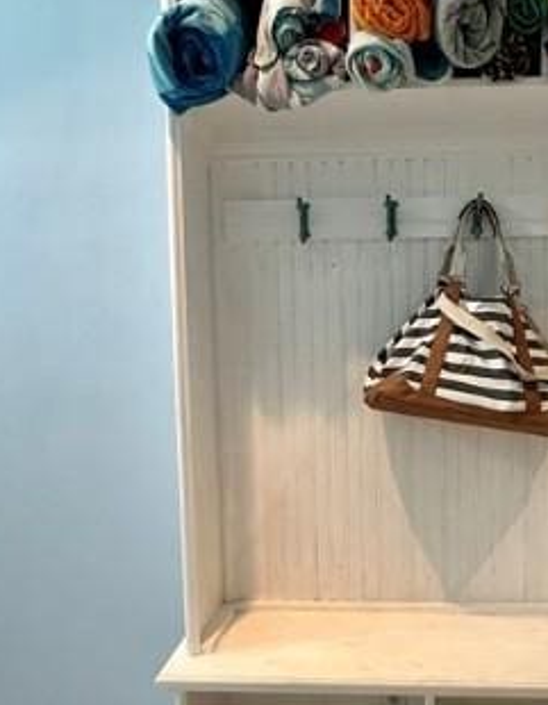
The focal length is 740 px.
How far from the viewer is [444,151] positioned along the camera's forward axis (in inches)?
60.0

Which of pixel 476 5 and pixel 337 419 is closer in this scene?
pixel 476 5

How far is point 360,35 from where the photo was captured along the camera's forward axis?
3.98 feet

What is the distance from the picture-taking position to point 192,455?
1.44 metres

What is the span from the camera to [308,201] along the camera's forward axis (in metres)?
1.59

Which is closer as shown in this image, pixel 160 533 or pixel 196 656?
pixel 196 656

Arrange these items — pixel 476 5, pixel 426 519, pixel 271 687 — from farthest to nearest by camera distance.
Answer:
pixel 426 519 → pixel 271 687 → pixel 476 5

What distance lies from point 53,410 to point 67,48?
793mm

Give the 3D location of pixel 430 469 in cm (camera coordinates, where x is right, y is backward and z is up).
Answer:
(35, -159, -26)

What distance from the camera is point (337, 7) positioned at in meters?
1.27

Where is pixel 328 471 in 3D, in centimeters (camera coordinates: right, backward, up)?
(13, -163, -26)

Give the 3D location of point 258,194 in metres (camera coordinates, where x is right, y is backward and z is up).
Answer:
(-0.02, -1.61, 0.34)

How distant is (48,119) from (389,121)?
2.46ft

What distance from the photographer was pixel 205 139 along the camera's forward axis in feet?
5.10

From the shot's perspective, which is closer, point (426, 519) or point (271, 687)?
point (271, 687)

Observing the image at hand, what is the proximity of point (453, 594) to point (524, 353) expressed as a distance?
593 millimetres

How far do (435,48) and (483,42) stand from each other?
102mm

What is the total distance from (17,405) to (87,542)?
35 cm

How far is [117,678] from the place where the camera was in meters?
1.76

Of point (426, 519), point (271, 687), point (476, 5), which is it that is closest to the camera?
point (476, 5)

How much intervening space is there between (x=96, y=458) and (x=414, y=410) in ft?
2.47

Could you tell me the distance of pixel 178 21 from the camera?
1.25 m

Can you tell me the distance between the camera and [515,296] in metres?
1.42
